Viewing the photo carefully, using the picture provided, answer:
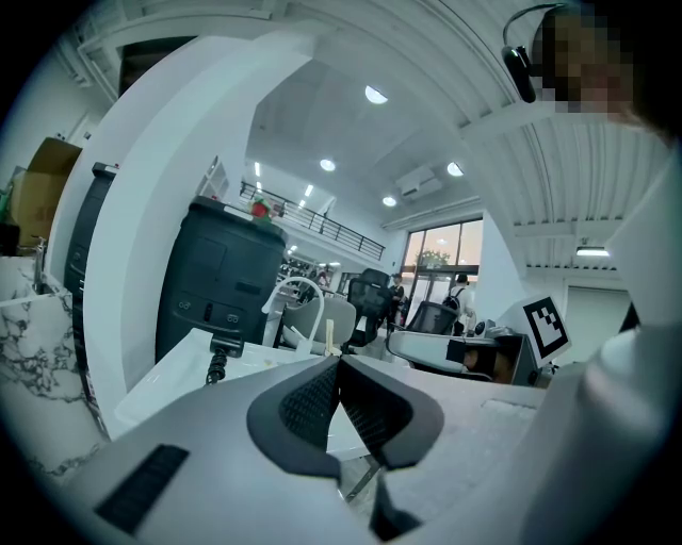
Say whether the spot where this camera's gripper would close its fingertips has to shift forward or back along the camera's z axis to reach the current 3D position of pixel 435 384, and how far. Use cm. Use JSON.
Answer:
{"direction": "back", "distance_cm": 4.7}

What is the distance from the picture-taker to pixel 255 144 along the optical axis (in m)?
4.199

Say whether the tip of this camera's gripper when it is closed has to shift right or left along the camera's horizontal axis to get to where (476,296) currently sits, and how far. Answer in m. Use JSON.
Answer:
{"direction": "right", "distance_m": 3.547}

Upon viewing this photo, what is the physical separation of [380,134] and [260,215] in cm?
480.9

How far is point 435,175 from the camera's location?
13.981 ft

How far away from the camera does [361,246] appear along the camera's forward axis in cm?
704.2

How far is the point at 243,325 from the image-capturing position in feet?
2.272

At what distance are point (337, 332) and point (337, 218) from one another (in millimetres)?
6148

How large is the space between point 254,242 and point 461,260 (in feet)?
18.591

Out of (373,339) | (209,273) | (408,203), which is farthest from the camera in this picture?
(408,203)

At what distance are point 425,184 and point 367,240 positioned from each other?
329.5cm

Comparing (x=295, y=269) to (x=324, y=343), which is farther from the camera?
(x=295, y=269)

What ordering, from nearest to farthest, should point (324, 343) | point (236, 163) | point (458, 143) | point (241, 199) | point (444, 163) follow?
point (324, 343) → point (236, 163) → point (458, 143) → point (444, 163) → point (241, 199)

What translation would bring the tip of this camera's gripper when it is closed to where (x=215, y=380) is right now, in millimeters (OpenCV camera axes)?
(-377, 262, 237)

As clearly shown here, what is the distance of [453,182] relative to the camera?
167.04 inches

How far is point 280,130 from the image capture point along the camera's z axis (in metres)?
3.739

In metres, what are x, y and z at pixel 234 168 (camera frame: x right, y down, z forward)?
(-1.893, -1.863, 2.243)

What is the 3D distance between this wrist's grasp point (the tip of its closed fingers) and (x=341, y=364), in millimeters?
16

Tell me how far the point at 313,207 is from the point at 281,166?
6.559ft

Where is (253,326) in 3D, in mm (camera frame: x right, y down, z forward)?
(-448, 267, 730)

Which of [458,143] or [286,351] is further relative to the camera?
[458,143]

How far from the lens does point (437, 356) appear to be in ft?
0.398

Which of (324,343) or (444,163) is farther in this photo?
(444,163)

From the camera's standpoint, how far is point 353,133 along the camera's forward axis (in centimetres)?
370.1

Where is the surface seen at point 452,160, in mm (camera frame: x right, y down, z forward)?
(3160, -3252, 3497)

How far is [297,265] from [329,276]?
4.620ft

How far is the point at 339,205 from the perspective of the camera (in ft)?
21.125
